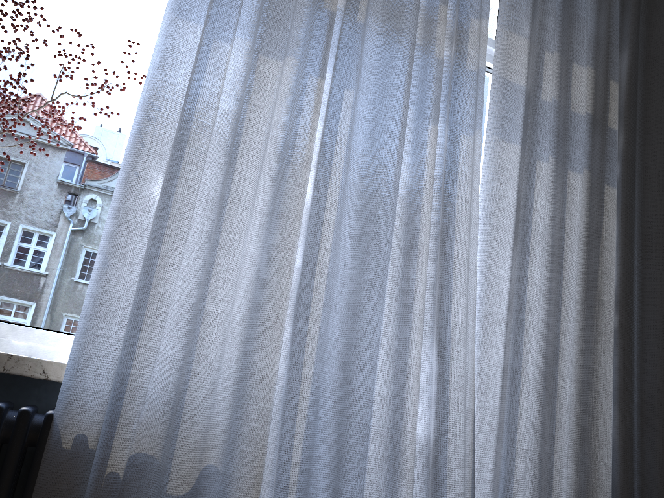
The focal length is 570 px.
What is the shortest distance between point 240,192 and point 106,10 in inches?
32.7

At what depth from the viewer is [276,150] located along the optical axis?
134cm

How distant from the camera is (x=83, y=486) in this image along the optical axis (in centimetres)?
106

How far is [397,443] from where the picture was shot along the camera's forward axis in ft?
4.05

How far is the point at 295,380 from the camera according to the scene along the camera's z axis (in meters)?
1.19

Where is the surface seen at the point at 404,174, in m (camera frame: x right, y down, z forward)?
(0.18, -0.21, 1.43)

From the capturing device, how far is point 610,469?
1.47 metres

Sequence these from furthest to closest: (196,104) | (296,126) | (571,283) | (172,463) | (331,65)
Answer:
(571,283), (331,65), (296,126), (196,104), (172,463)

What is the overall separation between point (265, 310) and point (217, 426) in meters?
0.25

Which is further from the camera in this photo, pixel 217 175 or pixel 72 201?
pixel 72 201

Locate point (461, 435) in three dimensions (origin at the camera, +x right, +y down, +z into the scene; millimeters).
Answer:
(292, 400, 1297)

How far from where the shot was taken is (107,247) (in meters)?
1.15

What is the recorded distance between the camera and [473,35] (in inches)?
61.7

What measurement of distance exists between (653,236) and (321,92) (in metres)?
1.11

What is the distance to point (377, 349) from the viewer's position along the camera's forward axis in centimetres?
127

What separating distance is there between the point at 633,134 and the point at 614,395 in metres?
0.78

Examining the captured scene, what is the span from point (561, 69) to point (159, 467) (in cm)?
154

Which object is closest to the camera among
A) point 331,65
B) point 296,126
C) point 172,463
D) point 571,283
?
point 172,463

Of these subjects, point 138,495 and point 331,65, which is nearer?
point 138,495

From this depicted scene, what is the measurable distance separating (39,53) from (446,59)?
111 centimetres

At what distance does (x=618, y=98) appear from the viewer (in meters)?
1.76

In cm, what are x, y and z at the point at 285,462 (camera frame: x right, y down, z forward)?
(-9, 41, 115)

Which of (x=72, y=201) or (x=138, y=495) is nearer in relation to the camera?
(x=138, y=495)
